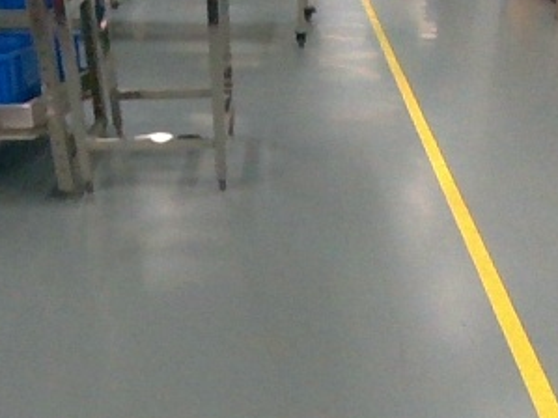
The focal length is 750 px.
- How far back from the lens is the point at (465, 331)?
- Around 1845 millimeters.
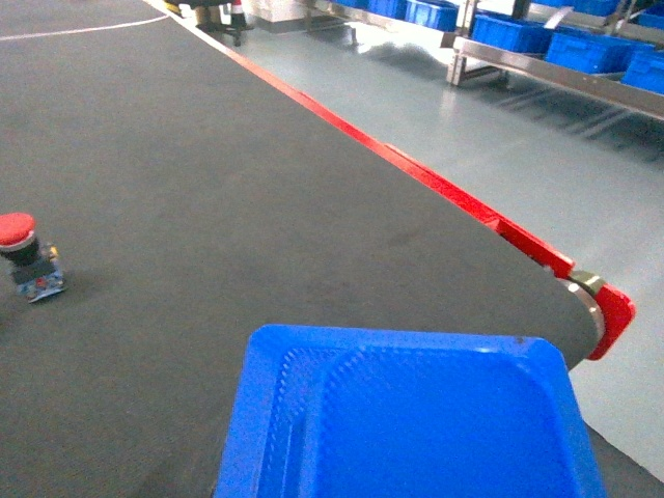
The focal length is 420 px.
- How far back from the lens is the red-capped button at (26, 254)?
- Around 358 millimeters.
